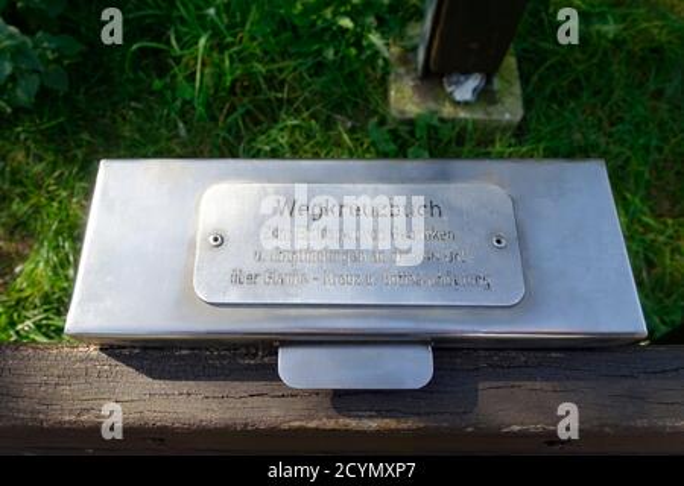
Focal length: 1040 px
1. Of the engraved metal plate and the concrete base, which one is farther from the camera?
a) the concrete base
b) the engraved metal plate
a
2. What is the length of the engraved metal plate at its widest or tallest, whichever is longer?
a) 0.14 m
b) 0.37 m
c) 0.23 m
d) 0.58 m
c
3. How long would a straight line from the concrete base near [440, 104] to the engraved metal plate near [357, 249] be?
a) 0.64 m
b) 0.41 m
a
